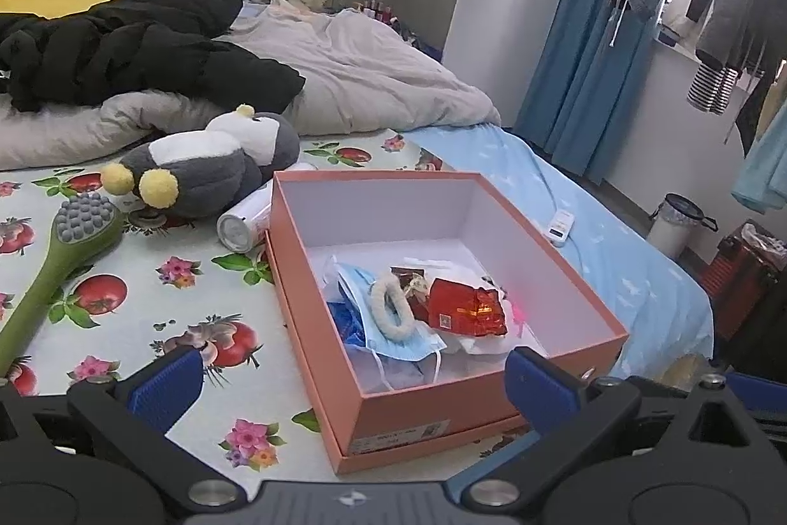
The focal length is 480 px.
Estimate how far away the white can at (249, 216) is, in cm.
64.8
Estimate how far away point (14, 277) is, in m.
0.492
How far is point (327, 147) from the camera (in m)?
0.936
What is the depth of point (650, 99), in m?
2.106
